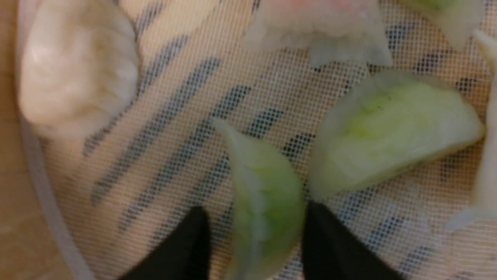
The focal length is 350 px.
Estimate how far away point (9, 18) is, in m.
0.121
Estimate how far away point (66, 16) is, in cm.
10.6
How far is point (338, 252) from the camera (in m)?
0.084
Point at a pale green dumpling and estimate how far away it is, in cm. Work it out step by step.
Location: (270, 206)
Endpoints: (233, 199), (303, 194)
Apparent size = sqrt((303 - 233)^2 + (199 - 194)^2) = 70 px
Physical size: about 2.3 cm
Depth = focal length * physical size / apparent size = 350 * 2.3 / 70 = 11.5 cm
